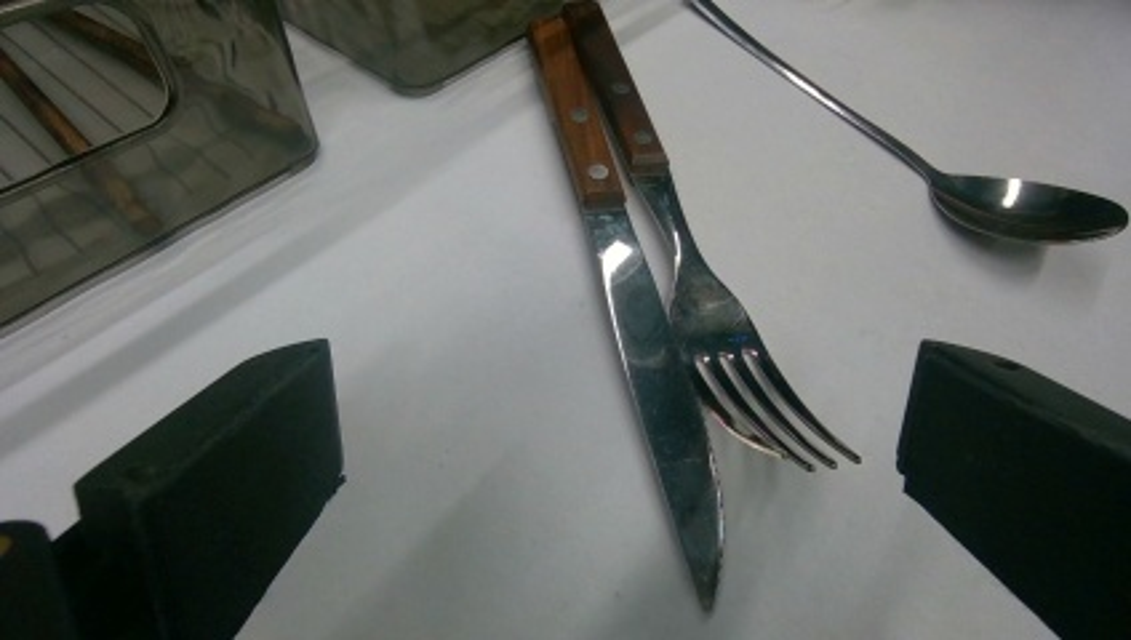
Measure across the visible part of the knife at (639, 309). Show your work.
True span ≈ 1.4 cm
Edge pixels: (613, 318), (661, 302)
Span in pixels = √((661 − 613)² + (318 − 302)²) = 51 px
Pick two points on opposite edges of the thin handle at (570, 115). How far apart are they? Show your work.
True span ≈ 1.4 cm
Edge pixels: (552, 122), (593, 108)
Span in pixels = √((593 − 552)² + (122 − 108)²) = 43 px
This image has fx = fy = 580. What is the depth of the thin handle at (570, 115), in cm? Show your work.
Depth = focal length × true span / span in pixels = 580 × 1.4 / 43 = 18.9 cm
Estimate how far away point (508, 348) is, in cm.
14.8
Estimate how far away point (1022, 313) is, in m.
0.167
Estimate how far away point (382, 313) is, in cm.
15.1
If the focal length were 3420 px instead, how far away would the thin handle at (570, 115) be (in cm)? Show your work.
Depth = focal length × true span / span in pixels = 3420 × 1.4 / 43 = 111.3 cm
